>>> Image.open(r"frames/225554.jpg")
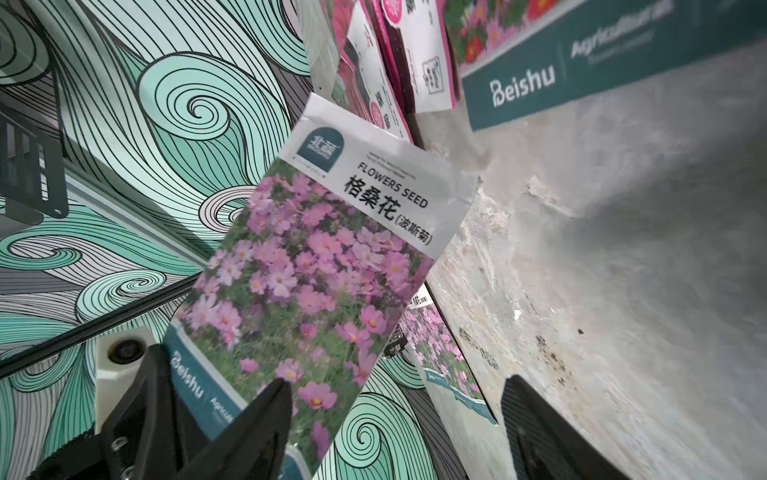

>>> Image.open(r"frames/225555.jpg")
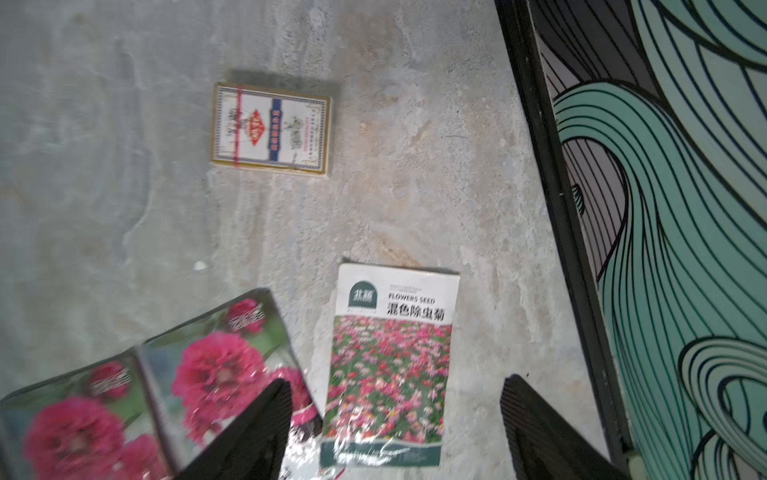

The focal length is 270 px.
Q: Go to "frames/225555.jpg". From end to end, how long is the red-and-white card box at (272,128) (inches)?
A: 3.5
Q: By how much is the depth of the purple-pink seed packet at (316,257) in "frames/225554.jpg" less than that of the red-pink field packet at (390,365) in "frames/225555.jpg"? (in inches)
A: 4.6
